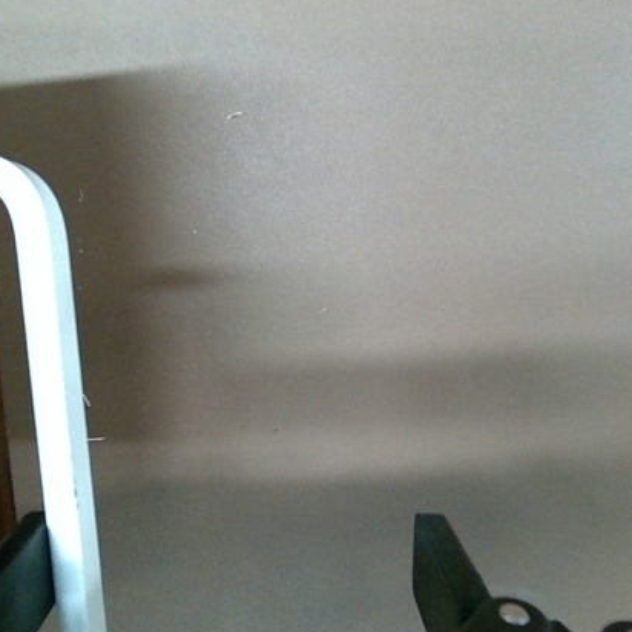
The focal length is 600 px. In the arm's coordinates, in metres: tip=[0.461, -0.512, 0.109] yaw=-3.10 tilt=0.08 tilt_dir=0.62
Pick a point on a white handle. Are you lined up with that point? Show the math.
White handle: pixel (25, 195)
Going straight down, the gripper lands at: (272, 403)
Gap right in the picture ~ -0.042 m
Gap up in the picture ~ 0.090 m
Picture right, in the arm's axes = (cos(yaw), sin(yaw)) = (cos(-3.10), sin(-3.10)) = (-0.999, -0.042)
Picture up, in the arm's axes = (-sin(yaw), cos(yaw)) = (0.042, -0.999)
Move = gap right * picture right + gap up * picture up = -0.042 * (-0.999, -0.042) + 0.090 * (0.042, -0.999) = (0.046, -0.088) m
New position = tip + move = (0.461, -0.512) + (0.046, -0.088) = (0.507, -0.600) m
Length of the move = sqrt(0.046**2 + (-0.088)**2) = 0.099 m
Lined up (within 0.02 m)? 0.099 >= 0.02, so no
